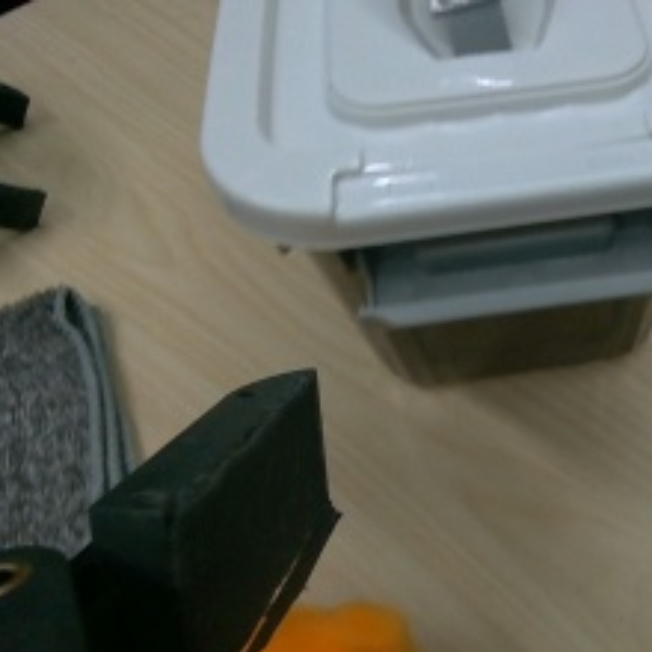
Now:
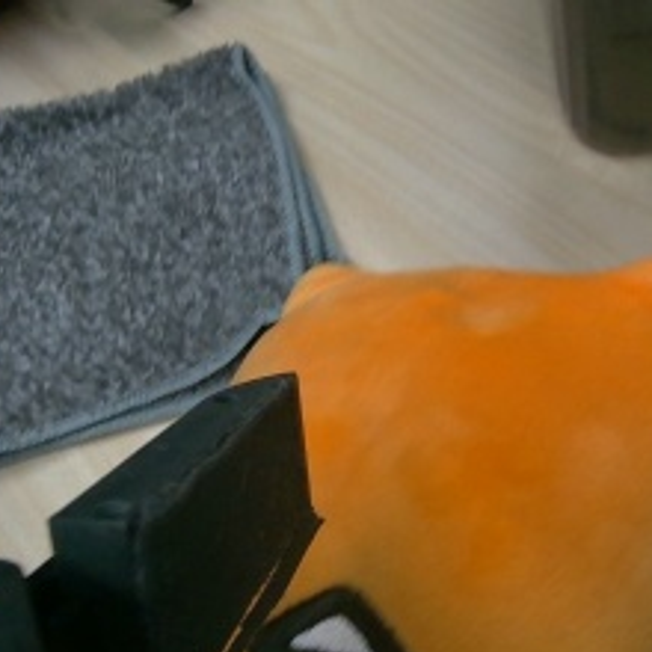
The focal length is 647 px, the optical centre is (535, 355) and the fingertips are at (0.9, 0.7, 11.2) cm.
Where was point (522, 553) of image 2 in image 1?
out of view
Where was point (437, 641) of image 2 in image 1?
out of view
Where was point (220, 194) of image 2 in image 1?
[30, 450]
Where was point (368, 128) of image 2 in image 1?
[192, 361]
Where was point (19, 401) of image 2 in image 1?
out of view
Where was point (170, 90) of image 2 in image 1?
out of view
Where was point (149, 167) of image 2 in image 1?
out of view
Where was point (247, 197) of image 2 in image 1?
[54, 454]
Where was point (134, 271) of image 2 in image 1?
out of view
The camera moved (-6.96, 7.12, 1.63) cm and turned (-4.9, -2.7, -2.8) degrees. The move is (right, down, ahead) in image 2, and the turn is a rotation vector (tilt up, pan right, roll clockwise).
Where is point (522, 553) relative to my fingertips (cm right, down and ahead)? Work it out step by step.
Match in image 1: out of view, so can't triangulate
Estimated depth ≈ 13.6 cm
Right of the camera = (x - centre x) × depth / focal length = (522 - 535) × 13.6 / 647 = -0.3 cm
Down from the camera = (y - centre y) × depth / focal length = (553 - 355) × 13.6 / 647 = 4.2 cm
From the fingertips = (right, down, depth) - fingertips = (-0.3, 4.2, 13.6) - (0.9, 0.7, 11.2) = (-1.2, 3.5, 2.4) cm
Between the fingers? no
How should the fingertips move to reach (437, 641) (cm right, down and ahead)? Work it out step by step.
Match in image 1: out of view, so can't triangulate
Estimated depth ≈ 12.2 cm
Right of the camera = (x - centre x) × depth / focal length = (437 - 535) × 12.2 / 647 = -1.8 cm
Down from the camera = (y - centre y) × depth / focal length = (641 - 355) × 12.2 / 647 = 5.4 cm
From the fingertips = (right, down, depth) - fingertips = (-1.8, 5.4, 12.2) - (0.9, 0.7, 11.2) = (-2.7, 4.7, 1.0) cm
Between the fingers? no
